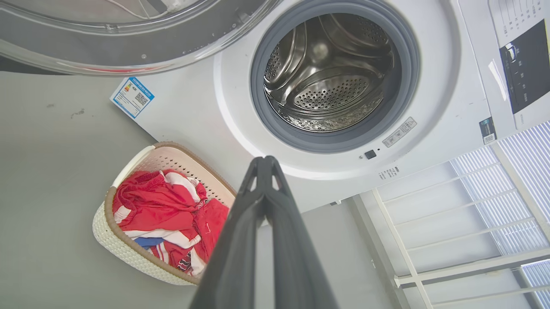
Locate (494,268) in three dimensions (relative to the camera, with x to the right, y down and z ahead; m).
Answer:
(1.434, 0.767, 1.254)

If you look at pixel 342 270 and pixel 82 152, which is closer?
pixel 82 152

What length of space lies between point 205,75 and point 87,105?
13.04 inches

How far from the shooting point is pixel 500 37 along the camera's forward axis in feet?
1.13

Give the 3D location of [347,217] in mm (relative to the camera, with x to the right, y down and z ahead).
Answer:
(584, 535, 1629)

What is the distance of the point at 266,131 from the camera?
0.54 meters

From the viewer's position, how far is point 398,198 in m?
1.69

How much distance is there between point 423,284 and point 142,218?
6.460 feet

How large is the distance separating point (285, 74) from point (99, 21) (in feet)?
2.16

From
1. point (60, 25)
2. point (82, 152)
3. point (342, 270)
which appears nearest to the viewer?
point (60, 25)

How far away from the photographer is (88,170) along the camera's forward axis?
46.1 centimetres

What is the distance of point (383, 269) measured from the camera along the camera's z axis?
5.416 feet

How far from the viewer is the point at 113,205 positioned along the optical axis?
409 millimetres

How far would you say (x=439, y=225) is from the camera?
1.50 metres

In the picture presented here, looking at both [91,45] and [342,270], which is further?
[342,270]

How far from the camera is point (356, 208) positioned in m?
1.82

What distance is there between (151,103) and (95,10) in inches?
12.95

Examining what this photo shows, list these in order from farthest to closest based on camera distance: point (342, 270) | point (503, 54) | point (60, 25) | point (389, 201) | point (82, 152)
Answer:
point (389, 201), point (342, 270), point (82, 152), point (503, 54), point (60, 25)

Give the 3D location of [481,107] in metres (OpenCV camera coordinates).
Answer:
(0.427, -0.086, 0.409)

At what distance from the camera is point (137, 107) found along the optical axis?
54.0cm

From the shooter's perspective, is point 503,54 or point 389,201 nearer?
point 503,54

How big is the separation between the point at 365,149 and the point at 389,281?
1632mm

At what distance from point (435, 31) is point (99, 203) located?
2.450 feet
